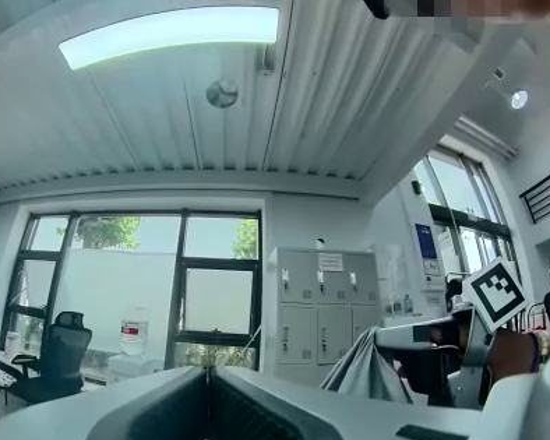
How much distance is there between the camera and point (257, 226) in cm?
296.4

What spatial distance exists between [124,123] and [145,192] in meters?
0.942

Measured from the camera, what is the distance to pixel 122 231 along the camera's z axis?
250.6cm

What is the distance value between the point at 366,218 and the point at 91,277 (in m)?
3.922

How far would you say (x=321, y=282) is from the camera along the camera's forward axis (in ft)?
6.089

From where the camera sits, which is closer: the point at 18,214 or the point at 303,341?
the point at 303,341

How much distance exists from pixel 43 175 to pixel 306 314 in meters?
3.985

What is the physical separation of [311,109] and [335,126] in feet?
1.148

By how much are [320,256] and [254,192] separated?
1.250 metres

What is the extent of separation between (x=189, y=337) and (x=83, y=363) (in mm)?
1598

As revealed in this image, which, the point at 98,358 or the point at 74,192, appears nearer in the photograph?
the point at 98,358

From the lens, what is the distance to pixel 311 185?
2.901m

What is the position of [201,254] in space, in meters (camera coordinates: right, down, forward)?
(-0.944, 0.443, 2.607)

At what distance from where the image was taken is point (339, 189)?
2.981m

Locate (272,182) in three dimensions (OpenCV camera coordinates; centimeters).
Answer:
(-2.0, -48.1, 277.9)

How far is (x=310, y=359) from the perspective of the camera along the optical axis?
152.6 centimetres

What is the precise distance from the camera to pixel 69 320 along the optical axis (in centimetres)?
134.8

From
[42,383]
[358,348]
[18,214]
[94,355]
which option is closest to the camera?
[358,348]

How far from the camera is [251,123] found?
86.04 inches

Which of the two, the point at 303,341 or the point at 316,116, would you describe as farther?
the point at 316,116

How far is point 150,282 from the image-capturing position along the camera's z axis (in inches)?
88.98

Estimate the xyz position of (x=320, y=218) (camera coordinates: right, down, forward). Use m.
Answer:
(0.585, -0.023, 2.844)

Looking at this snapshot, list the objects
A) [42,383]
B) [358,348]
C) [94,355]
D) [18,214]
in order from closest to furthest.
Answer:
[358,348]
[42,383]
[94,355]
[18,214]
